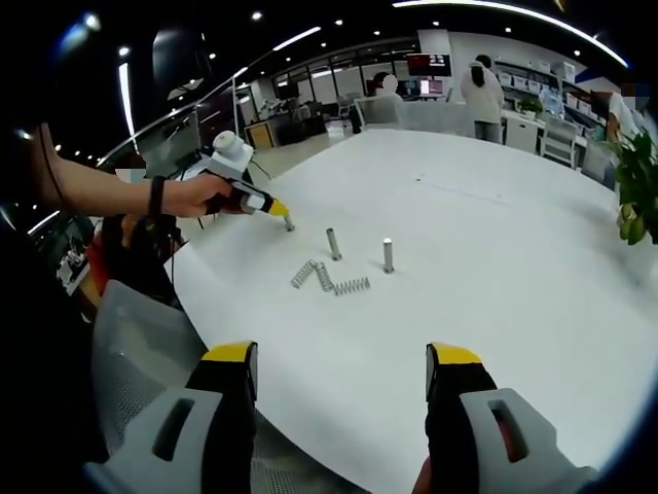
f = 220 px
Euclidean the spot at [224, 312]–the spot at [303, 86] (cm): 616.2
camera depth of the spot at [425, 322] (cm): 24.7
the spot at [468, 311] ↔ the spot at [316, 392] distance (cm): 21.5
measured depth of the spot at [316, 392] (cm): 20.8
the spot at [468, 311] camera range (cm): 24.1
